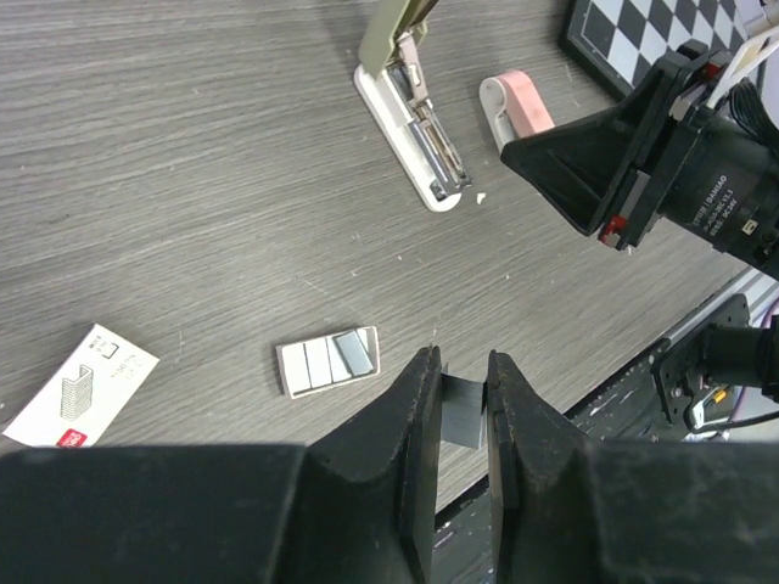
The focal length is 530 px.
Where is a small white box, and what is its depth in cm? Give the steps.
Position in the image: (73, 408)
Endpoints: (55, 375), (110, 422)
Size in the image = sqrt((110 - 55)**2 + (422 - 375)**2) = 72 px
Real size ~ 3.0 cm
Distance from the camera = focal length * real size / size in the image = 530 * 3.0 / 72 = 22.1 cm
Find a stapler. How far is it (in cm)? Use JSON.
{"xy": [388, 73], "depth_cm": 30.8}
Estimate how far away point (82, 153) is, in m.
0.239
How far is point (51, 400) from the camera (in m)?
0.220
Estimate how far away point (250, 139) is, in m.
0.286
